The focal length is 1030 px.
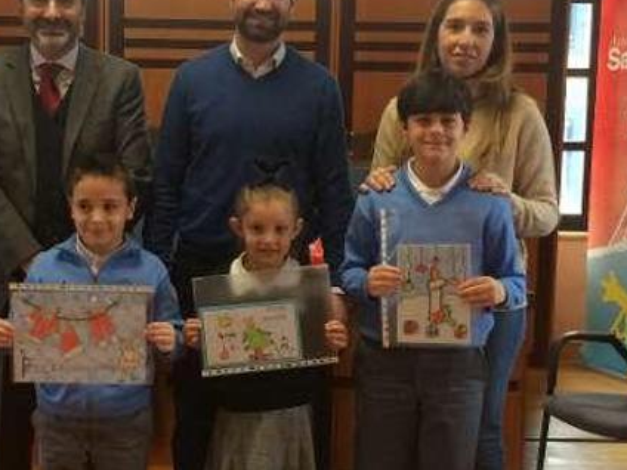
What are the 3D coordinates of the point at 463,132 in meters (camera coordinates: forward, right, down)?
(2.41, 0.34, -0.24)

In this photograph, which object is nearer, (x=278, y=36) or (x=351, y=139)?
(x=278, y=36)

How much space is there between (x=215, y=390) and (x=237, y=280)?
356 millimetres

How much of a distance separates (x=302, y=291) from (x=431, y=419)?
16.5 inches

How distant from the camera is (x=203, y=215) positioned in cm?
259

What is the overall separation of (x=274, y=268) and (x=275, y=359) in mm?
213

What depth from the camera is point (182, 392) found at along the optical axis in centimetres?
270

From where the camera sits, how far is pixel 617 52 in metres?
6.17

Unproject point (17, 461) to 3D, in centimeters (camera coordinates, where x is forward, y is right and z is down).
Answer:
(284, -84, 64)

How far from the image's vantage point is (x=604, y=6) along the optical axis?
6.36 meters

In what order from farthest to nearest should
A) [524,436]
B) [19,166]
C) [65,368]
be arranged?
1. [524,436]
2. [19,166]
3. [65,368]

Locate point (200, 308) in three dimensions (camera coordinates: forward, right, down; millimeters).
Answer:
(2338, -259, 168)

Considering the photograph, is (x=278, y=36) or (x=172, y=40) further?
(x=172, y=40)

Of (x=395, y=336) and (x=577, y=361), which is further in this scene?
(x=577, y=361)

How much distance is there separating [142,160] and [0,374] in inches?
28.1

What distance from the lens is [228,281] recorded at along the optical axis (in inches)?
92.2

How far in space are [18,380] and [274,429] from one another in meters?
0.62

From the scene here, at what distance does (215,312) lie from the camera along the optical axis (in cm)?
234

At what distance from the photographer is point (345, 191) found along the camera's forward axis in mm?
2695

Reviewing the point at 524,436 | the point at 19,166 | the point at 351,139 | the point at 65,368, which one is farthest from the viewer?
the point at 351,139

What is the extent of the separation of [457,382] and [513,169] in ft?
1.97

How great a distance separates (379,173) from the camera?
2455mm

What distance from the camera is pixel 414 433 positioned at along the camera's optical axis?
7.98 feet
